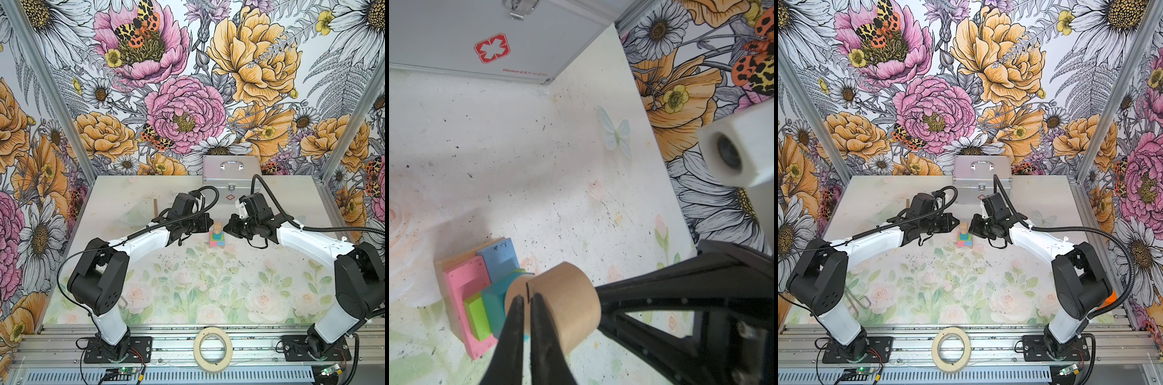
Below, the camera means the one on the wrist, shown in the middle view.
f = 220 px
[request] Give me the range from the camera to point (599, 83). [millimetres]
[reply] 447mm
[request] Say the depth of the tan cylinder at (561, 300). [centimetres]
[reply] 10.0cm
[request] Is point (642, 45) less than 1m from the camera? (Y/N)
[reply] Y
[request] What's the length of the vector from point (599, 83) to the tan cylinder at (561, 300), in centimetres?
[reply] 42.9cm
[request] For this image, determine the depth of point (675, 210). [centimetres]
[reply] 56.5cm
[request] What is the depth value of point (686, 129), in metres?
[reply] 0.628m
